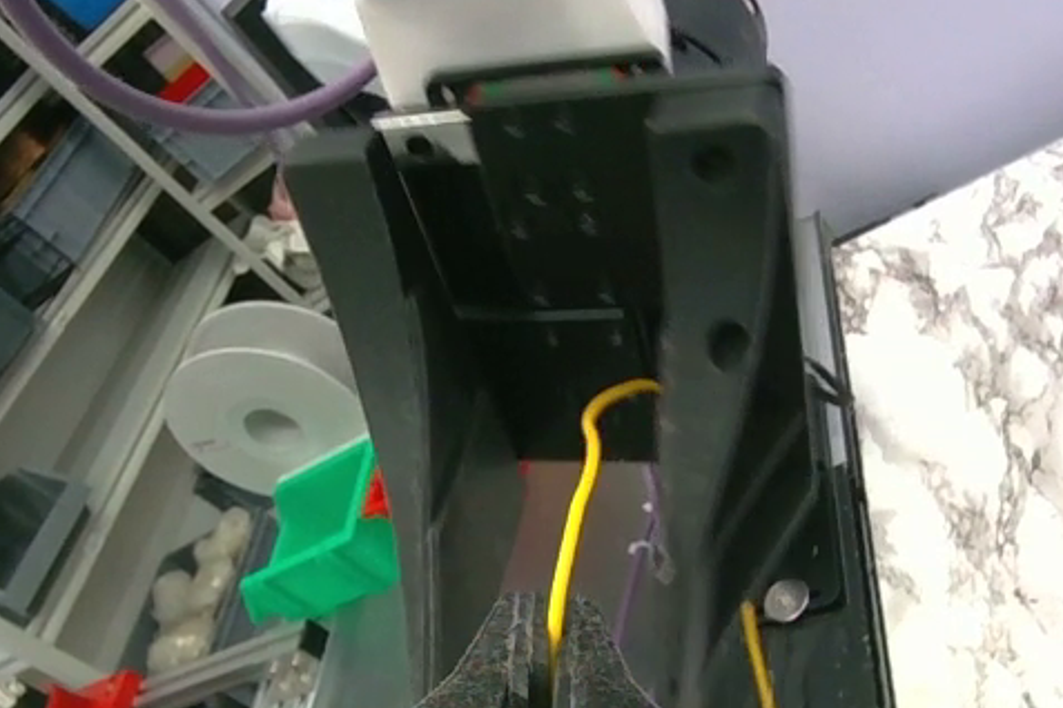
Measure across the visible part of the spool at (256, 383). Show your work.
True span ≈ 16.2 cm
Edge pixels: (212, 314), (306, 463)
Span in the image = √((306 - 212)² + (463 - 314)²) = 176 px
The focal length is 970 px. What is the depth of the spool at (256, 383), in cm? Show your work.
Distance from the camera = focal length · true span / span in the image = 970 · 16.2 / 176 = 89.3 cm
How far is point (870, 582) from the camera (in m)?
0.577
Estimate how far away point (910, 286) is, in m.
0.697
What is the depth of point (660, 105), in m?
0.169
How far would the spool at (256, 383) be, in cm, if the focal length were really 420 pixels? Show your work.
Distance from the camera = focal length · true span / span in the image = 420 · 16.2 / 176 = 38.7 cm
